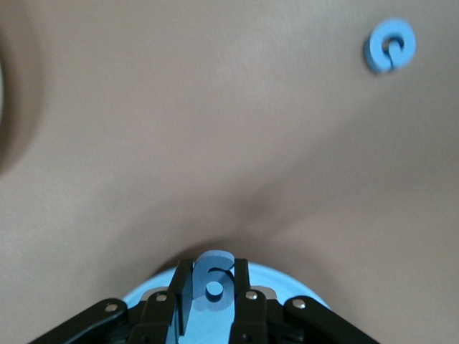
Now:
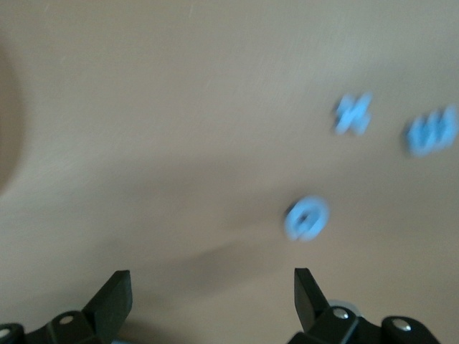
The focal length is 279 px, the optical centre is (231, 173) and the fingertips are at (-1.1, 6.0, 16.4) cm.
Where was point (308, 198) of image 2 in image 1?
[382, 26]
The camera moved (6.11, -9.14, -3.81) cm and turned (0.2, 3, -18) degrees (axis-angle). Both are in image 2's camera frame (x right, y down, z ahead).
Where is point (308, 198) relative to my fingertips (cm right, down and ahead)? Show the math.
In image 1: (382, 26)
Lens distortion: small
With the camera's turn undone = (382, 26) rotated by (-0.2, -3, 18) degrees = (400, 81)
Shift in y = 81 - 198 = -117 px
Pixels from centre = 81 - 173 = -92 px
Depth = (focal length * move down - pixels from centre * move ahead) / shift = (279 * (-9.14) - (-92) * (-3.81)) / (-117) = (-2550.06 - 350.52) / (-117) = -2900.58 / (-117) = 24.8 cm
Right of the camera = (x - centre x) * depth / focal length = (308 - 231) * 24.8 / 279 = 6.8 cm
Down from the camera = (y - centre y) * depth / focal length = (198 - 173) * 24.8 / 279 = 2.2 cm
Offset = (right, down, depth) - fingertips = (6.8, 2.2, 24.8) - (-1.1, 6.0, 16.4) = (7.9, -3.8, 8.4) cm
If I closed now, would that point be between the fingertips? no
